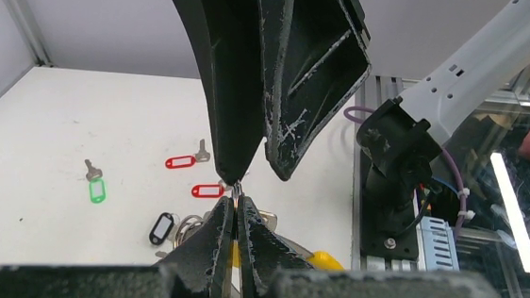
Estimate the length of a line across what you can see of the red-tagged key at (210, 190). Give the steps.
Actual span ≈ 4.8 cm
Edges: (191, 190), (223, 190)
Apparent span = 223 - 191 = 32 px
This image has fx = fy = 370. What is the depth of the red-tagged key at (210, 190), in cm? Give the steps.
Distance from the camera = focal length · actual span / apparent span = 370 · 4.8 / 32 = 55.5 cm
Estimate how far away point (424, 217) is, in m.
0.501
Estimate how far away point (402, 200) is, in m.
0.477
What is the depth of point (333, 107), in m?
0.180
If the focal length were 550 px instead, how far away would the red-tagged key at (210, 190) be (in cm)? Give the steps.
Distance from the camera = focal length · actual span / apparent span = 550 · 4.8 / 32 = 82.5 cm
